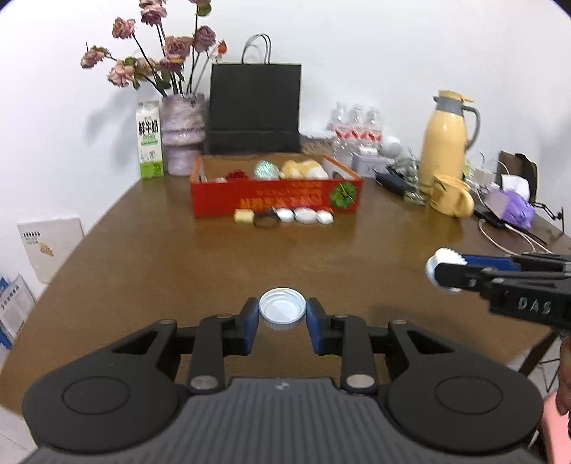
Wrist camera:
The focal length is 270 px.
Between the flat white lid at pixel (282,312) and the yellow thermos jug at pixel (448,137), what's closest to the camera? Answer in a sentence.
The flat white lid is the nearer one.
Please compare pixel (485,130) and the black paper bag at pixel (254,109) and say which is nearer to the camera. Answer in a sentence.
I'd say the black paper bag at pixel (254,109).
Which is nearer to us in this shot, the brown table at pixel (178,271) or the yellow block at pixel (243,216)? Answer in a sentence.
That's the brown table.
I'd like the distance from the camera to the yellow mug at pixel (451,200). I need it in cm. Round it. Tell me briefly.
Estimated at 54 centimetres.
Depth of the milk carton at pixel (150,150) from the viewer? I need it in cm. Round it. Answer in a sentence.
It's roughly 69 centimetres from the lens.
